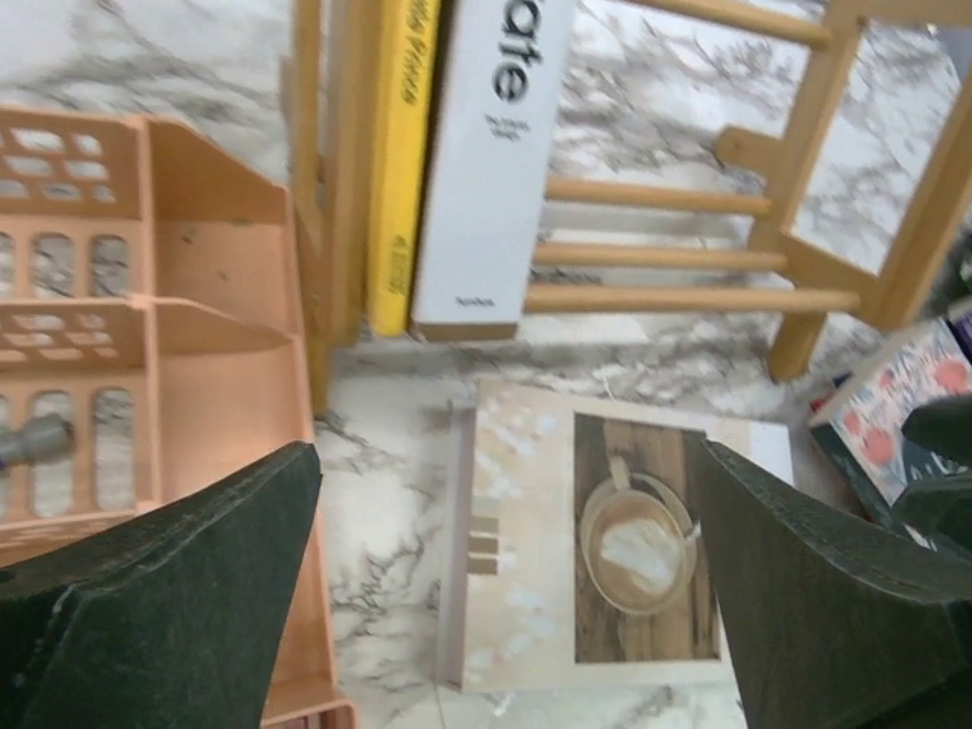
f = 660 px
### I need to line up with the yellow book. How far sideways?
Should be 1.4in to the left.

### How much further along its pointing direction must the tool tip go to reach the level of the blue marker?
About 3.1in along the axis.

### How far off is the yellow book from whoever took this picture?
It's about 8.6in away.

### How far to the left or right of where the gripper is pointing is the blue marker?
8.2in to the left or so.

